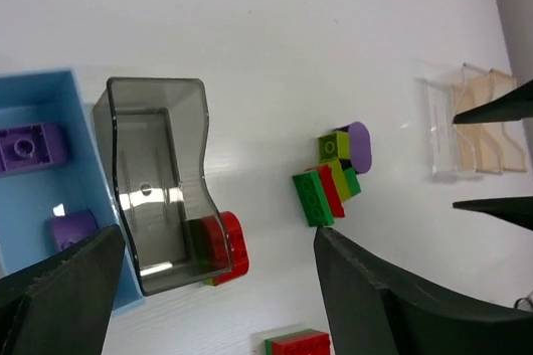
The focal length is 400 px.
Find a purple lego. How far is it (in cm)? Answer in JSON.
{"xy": [26, 147], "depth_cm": 29.1}
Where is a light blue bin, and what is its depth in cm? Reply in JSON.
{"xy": [20, 201], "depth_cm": 29.7}
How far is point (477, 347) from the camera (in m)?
0.051
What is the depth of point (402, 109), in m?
0.577
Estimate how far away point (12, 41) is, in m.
0.311
